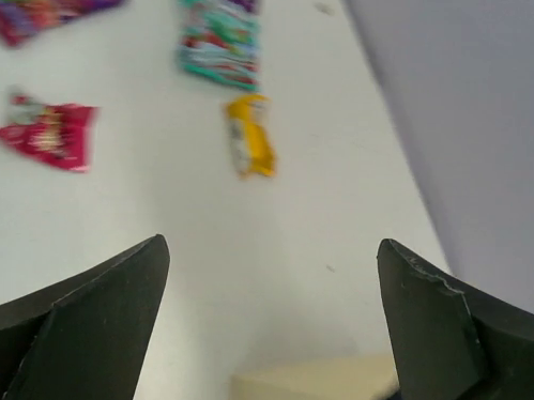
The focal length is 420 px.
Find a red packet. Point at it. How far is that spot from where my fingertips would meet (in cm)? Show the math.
Where the fingertips would meet: at (272, 248), depth: about 14.9 cm
Red packet: at (48, 134), depth: about 47.0 cm
Forward = object depth - fingertip depth = 47.0 - 14.9 = 32.1 cm
Right of the fingertips: about -26.7 cm
Down from the fingertips: about -9.3 cm
Straight-line distance = sqrt(forward^2 + right^2 + down^2) = sqrt(32.1^2 + (-26.7)^2 + (-9.3)^2) = 42.8 cm
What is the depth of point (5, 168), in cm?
45.8
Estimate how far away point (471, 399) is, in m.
0.076
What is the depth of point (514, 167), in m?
0.569
